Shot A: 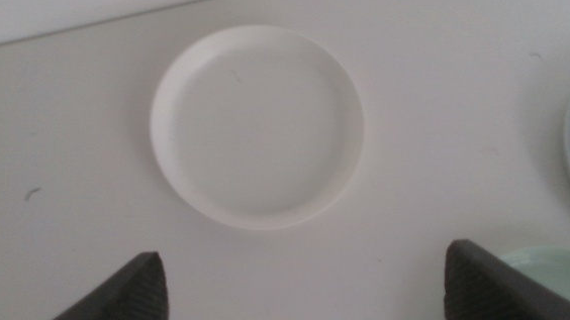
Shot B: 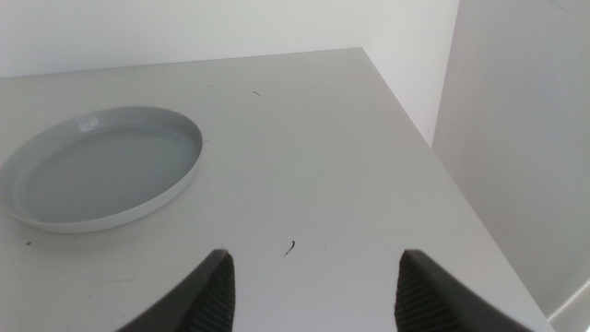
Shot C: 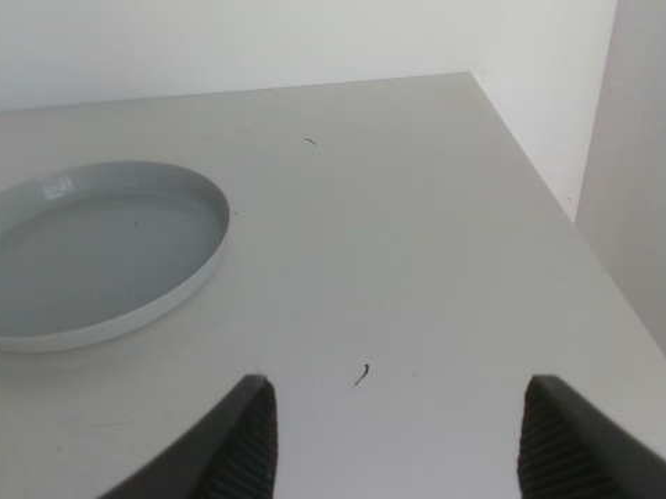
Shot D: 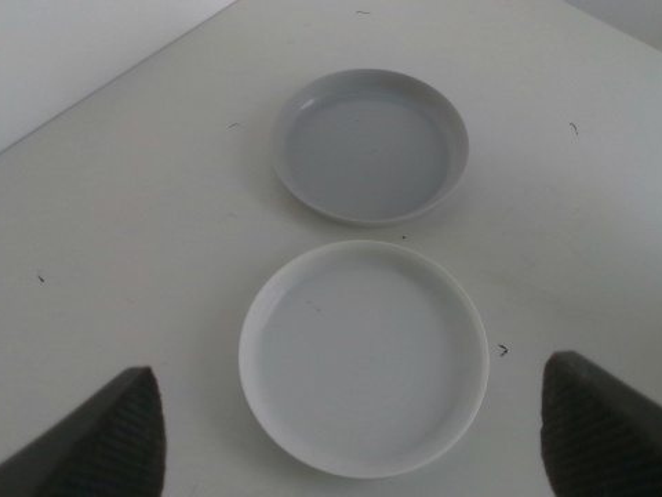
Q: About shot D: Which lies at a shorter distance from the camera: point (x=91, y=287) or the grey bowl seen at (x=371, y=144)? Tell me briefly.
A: Point (x=91, y=287), I think.
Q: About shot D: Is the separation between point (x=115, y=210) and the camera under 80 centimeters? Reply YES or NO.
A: YES
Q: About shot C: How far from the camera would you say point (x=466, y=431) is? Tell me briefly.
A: Looks like 29.4 centimeters.
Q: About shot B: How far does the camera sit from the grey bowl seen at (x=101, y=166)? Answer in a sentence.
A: It's 41.6 centimeters away.
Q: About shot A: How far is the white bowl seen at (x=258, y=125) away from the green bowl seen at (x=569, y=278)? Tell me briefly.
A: Close to 29.1 centimeters.
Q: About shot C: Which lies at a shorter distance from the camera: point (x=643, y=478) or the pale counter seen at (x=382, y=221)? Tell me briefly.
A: point (x=643, y=478)
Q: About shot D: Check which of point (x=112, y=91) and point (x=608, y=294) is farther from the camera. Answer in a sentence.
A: Point (x=112, y=91) is more distant.
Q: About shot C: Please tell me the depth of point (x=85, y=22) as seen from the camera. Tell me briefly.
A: Depth: 58.3 centimeters.
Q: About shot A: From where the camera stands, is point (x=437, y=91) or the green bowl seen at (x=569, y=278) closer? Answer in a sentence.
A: That would be the green bowl seen at (x=569, y=278).
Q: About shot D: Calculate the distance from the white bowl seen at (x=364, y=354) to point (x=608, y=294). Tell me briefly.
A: Straight line: 21.6 centimeters.
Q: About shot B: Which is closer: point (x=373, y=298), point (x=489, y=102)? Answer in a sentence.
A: I'd say point (x=373, y=298).
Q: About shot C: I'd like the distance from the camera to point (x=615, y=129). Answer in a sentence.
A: The depth is 63.6 centimeters.
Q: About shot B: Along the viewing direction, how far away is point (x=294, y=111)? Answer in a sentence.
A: The camera is 49.6 centimeters from point (x=294, y=111).
